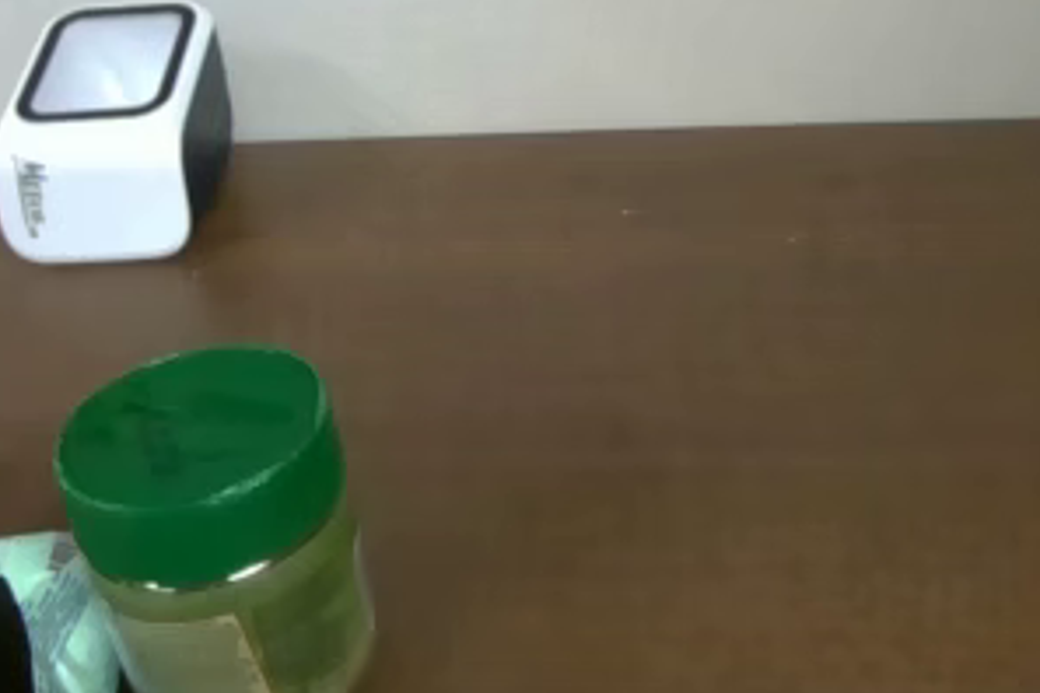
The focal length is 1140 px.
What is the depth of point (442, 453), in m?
0.398
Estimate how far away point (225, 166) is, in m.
0.611
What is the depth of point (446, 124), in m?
0.650
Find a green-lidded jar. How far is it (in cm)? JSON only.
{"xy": [201, 460], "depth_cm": 26.6}
